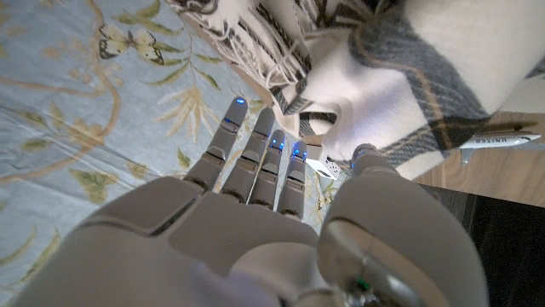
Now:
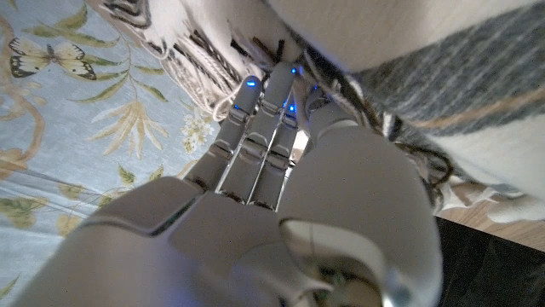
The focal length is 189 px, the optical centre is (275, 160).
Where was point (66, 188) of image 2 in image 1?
[133, 166]
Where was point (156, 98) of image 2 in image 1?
[211, 85]
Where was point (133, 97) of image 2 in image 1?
[192, 83]
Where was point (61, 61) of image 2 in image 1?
[137, 46]
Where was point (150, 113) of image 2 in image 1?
[205, 100]
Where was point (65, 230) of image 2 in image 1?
hidden
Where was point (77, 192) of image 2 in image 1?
[141, 172]
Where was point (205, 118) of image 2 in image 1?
[251, 109]
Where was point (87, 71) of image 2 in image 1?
[157, 56]
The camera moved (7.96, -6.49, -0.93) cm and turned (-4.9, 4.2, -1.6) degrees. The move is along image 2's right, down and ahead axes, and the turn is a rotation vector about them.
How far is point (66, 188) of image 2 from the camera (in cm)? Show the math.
Same point in image 1: (133, 166)
Lens distortion: small
Without the rotation = (133, 166) rotated by (4.9, -4.2, 1.6) degrees = (110, 145)
Disparity in x = 110 - 66 = 44 px
Pixels from centre = 110 - 275 = -165 px
Depth = (focal length * move right - pixels from centre * move ahead) / disparity = (189 * 7.96 - (-165) * (-0.93)) / 44 = (1504.44 - 153.45) / 44 = 1350.99 / 44 = 30.7 cm
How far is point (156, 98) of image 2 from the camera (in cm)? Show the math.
Same point in image 1: (211, 85)
Lens distortion: small, but non-square pixels can throw off triangulation
Depth by eye: about 37.4 cm
